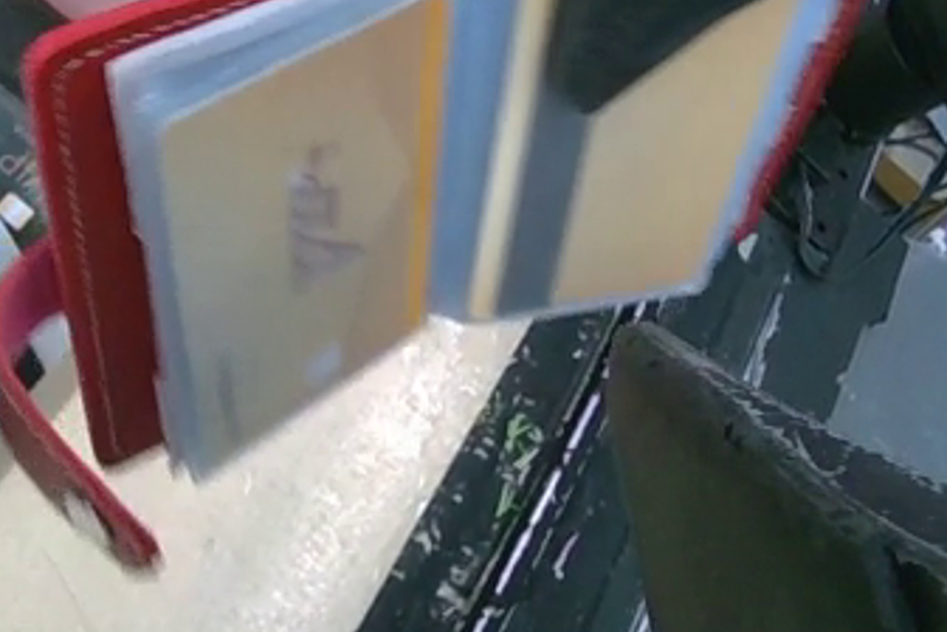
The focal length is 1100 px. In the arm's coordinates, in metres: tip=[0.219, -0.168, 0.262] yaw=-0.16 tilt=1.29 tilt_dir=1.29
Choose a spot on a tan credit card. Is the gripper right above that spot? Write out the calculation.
Tan credit card: at (302, 176)
Spot straight below the gripper: (189, 415)
Gap right in the image ≈ 0.006 m
Gap up in the image ≈ 0.031 m
Image right, in the arm's axes = (cos(yaw), sin(yaw)) = (cos(-0.16), sin(-0.16)) = (0.987, -0.159)
Image up, in the arm's axes = (-sin(yaw), cos(yaw)) = (0.159, 0.987)
Move = gap right · image right + gap up · image up = 0.006 · (0.987, -0.159) + 0.031 · (0.159, 0.987) = (0.011, 0.030) m
Target = tip + move = (0.219, -0.168) + (0.011, 0.030) = (0.230, -0.138) m
Length of the move = √(0.011² + 0.030²) = 0.032 m
Lined up (within 0.02 m)? 0.032 ≥ 0.02, so no
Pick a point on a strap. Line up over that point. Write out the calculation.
Strap: at (26, 297)
Spot straight below the gripper: (189, 415)
Gap right in the image ≈ -0.030 m
Gap up in the image ≈ 0.012 m
Image right, in the arm's axes = (cos(yaw), sin(yaw)) = (cos(-0.16), sin(-0.16)) = (0.987, -0.159)
Image up, in the arm's axes = (-sin(yaw), cos(yaw)) = (0.159, 0.987)
Move = gap right · image right + gap up · image up = -0.030 · (0.987, -0.159) + 0.012 · (0.159, 0.987) = (-0.028, 0.017) m
Target = tip + move = (0.219, -0.168) + (-0.028, 0.017) = (0.191, -0.151) m
Length of the move = √((-0.028)² + 0.017²) = 0.033 m
Lined up to begin with (within 0.02 m)? 0.033 ≥ 0.02, so no
